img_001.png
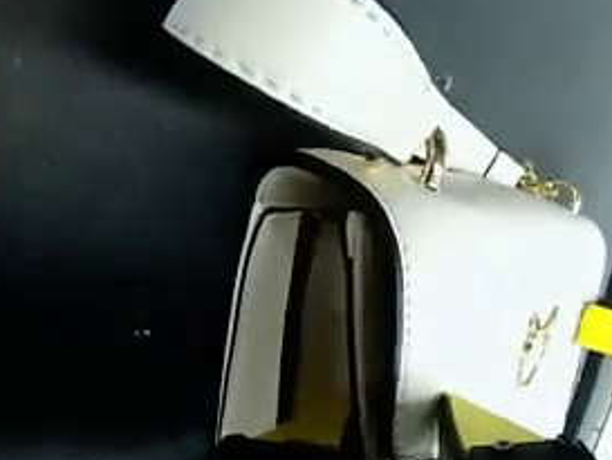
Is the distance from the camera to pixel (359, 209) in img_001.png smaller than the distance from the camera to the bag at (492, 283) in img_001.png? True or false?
true
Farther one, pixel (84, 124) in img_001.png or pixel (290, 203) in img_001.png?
Pixel (290, 203) in img_001.png, it's more distant.
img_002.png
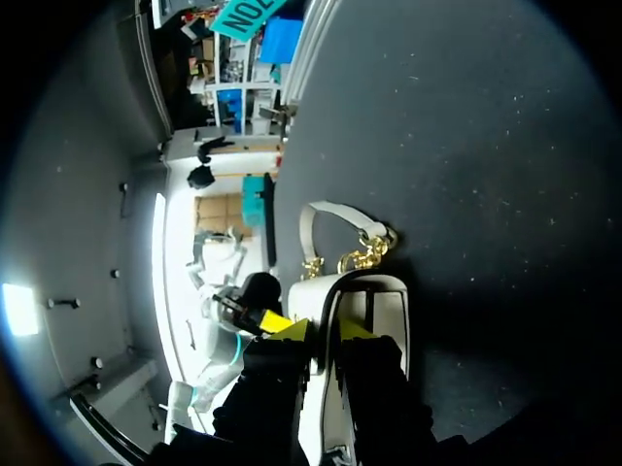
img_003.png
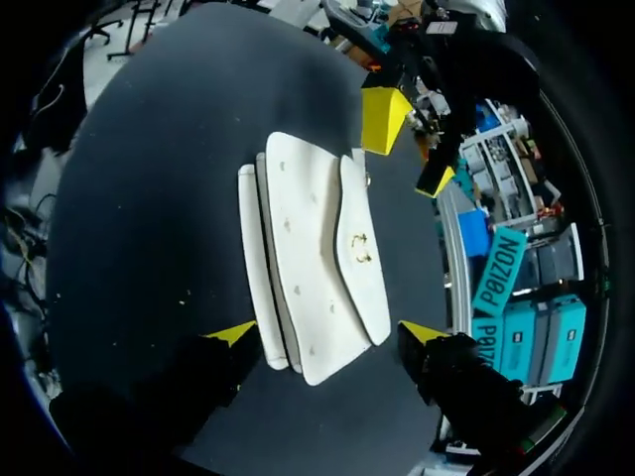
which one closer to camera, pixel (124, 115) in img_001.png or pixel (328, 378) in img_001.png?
Pretty sure it's pixel (124, 115) in img_001.png.
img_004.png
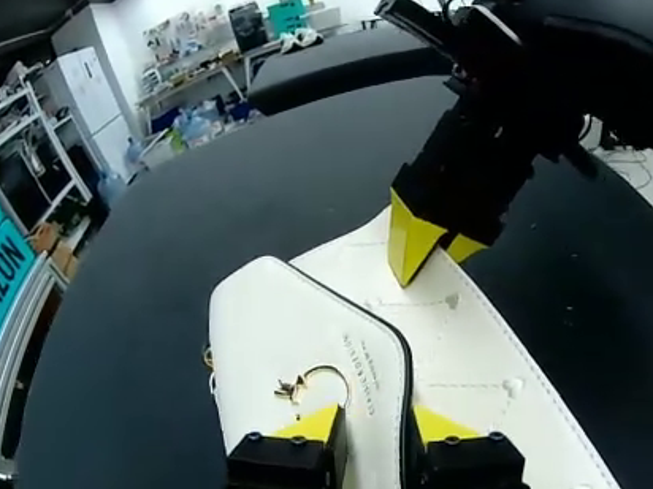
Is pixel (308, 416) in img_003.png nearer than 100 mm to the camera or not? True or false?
false
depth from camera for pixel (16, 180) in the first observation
72 mm, roughly.
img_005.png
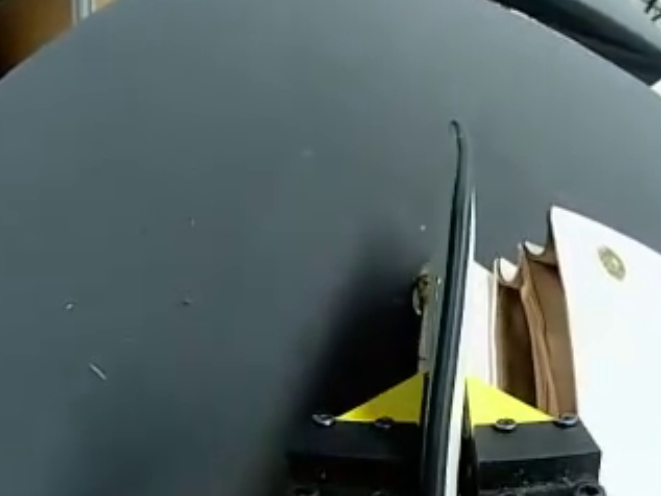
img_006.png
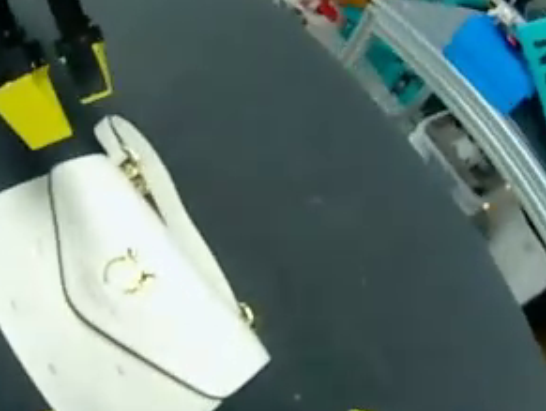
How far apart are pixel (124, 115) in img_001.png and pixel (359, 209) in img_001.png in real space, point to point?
Close to 51 mm.
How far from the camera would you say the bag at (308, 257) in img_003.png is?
That's 154 mm.
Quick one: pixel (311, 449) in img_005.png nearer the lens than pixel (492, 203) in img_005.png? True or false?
true
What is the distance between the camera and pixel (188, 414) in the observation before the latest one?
Its depth is about 160 mm.
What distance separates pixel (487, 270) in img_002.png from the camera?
Its depth is about 64 mm.
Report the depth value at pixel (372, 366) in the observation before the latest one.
187 mm.
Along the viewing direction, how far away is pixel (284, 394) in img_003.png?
The camera is 168 mm from pixel (284, 394) in img_003.png.
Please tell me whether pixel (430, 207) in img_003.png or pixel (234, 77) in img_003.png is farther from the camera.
That would be pixel (430, 207) in img_003.png.
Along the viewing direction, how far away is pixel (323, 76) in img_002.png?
It's about 219 mm away.
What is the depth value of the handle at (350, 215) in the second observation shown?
It's about 164 mm away.
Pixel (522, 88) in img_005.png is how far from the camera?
Pixel (522, 88) in img_005.png sits about 377 mm away.
